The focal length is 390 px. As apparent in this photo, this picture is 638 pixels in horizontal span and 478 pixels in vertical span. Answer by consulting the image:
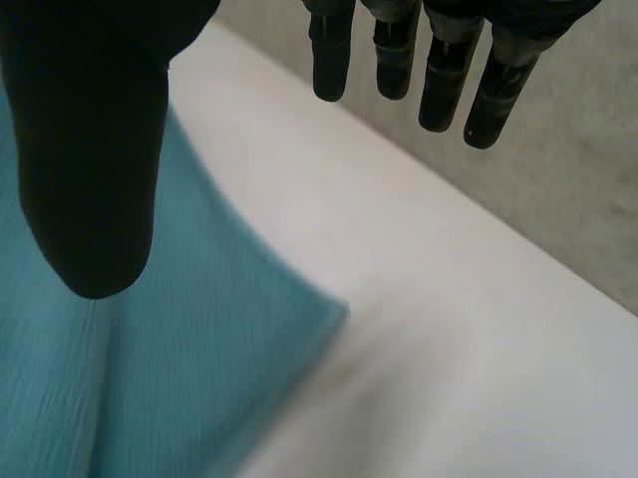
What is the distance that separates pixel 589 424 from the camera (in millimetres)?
429

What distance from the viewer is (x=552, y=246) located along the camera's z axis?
0.609 m

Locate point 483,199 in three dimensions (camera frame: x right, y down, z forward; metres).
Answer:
(0.282, -0.061, 0.656)

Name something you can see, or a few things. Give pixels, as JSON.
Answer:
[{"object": "towel", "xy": [150, 367]}]

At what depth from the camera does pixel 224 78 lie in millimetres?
704

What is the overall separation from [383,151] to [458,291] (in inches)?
11.50

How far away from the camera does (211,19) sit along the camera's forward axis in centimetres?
93.7

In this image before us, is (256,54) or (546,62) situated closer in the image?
(546,62)

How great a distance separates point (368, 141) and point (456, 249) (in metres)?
0.255

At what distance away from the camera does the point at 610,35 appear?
496mm

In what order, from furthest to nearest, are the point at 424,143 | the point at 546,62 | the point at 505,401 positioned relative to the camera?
1. the point at 424,143
2. the point at 546,62
3. the point at 505,401

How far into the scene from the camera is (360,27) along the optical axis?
2.345 ft

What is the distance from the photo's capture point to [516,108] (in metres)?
0.587

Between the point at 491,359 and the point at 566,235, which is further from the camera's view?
the point at 566,235

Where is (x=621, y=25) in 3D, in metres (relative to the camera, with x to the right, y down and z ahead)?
(0.383, -0.263, 0.488)

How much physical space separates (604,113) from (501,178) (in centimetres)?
15.7

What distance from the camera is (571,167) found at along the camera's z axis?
1.849 feet

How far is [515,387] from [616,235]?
11.42 inches
